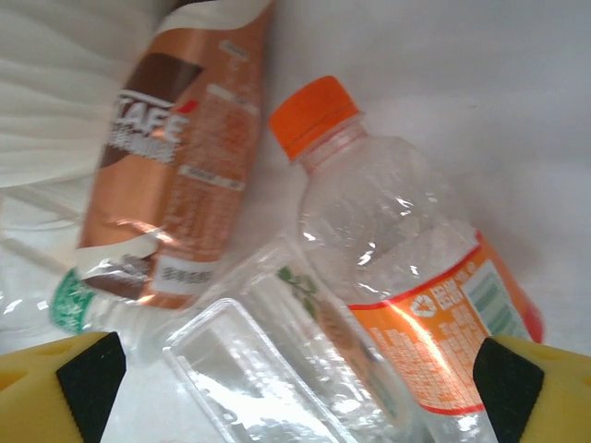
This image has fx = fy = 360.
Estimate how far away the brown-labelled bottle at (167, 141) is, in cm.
13.0
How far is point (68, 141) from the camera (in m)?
0.149
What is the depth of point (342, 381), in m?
0.175
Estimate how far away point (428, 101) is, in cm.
14.9
